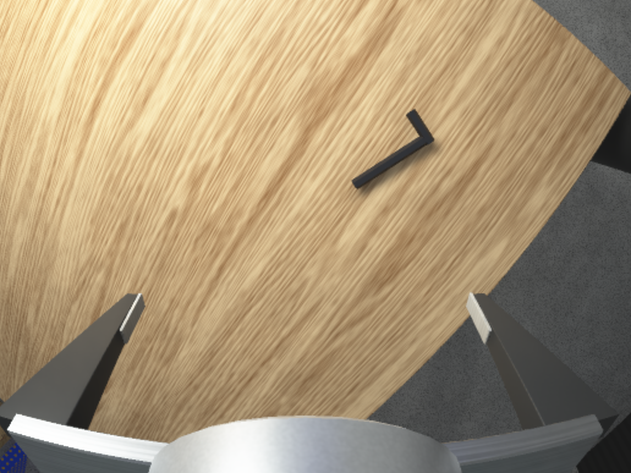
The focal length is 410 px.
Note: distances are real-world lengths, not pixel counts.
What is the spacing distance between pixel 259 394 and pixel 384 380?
145 millimetres

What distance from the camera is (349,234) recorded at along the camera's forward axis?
1.230 ft

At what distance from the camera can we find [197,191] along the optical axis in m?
0.384

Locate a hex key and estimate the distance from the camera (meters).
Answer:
[400,153], 0.337 meters

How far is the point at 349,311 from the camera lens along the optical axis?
39.9cm

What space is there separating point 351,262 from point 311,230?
0.159 feet

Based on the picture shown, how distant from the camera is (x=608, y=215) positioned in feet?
2.903

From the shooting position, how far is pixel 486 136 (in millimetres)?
329

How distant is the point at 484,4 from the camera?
0.961 ft

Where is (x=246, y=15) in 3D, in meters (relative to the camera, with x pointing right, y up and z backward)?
(-0.061, 0.198, -0.325)

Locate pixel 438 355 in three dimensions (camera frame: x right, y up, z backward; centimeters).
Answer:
(34.3, -33.1, -107.4)

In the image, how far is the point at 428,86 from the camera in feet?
1.063

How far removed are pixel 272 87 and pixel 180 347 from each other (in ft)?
1.005

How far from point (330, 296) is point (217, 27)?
0.278 metres

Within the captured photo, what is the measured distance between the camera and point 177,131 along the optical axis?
14.49 inches
